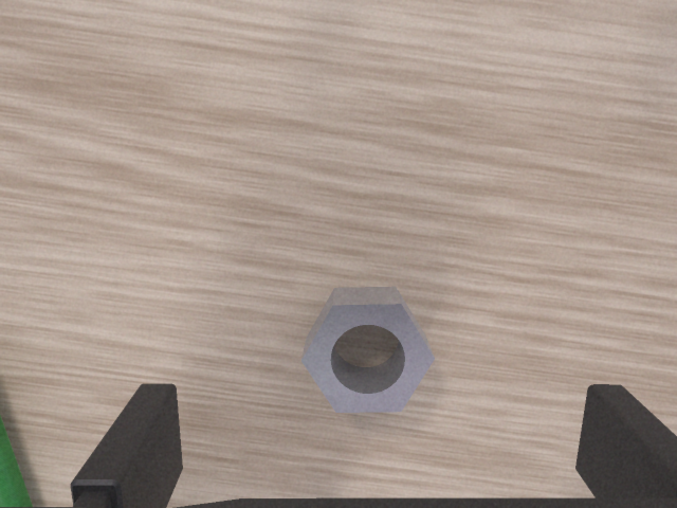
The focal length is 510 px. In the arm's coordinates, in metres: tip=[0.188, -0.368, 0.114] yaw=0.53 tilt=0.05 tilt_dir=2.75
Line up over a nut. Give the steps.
Nut: at (372, 381)
Where the gripper would land: (369, 319)
Offset right in the picture ~ 0.001 m
Offset up in the picture ~ -0.016 m
Picture right, in the arm's axes = (cos(yaw), sin(yaw)) = (cos(0.53), sin(0.53)) = (0.863, 0.506)
Picture up, in the arm's axes = (-sin(yaw), cos(yaw)) = (-0.506, 0.863)
Move = offset right * picture right + offset up * picture up = 0.001 * (0.863, 0.506) + (-0.016) * (-0.506, 0.863) = (0.009, -0.013) m
New position = tip + move = (0.188, -0.368) + (0.009, -0.013) = (0.197, -0.381) m
Distance to move = sqrt(0.009**2 + (-0.013)**2) = 0.016 m
Lined up to begin with (within 0.02 m)? 0.016 < 0.02, so yes
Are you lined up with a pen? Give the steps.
Pen: at (11, 475)
Where the gripper would land: (369, 319)
Offset right in the picture ~ -0.113 m
Offset up in the picture ~ -0.053 m
Picture right, in the arm's axes = (cos(yaw), sin(yaw)) = (cos(0.53), sin(0.53)) = (0.863, 0.506)
Picture up, in the arm's axes = (-sin(yaw), cos(yaw)) = (-0.506, 0.863)
Move = offset right * picture right + offset up * picture up = -0.113 * (0.863, 0.506) + (-0.053) * (-0.506, 0.863) = (-0.071, -0.103) m
New position = tip + move = (0.188, -0.368) + (-0.071, -0.103) = (0.117, -0.471) m
Distance to move = sqrt((-0.071)**2 + (-0.103)**2) = 0.125 m
Lined up (within 0.02 m)? 0.125 >= 0.02, so no
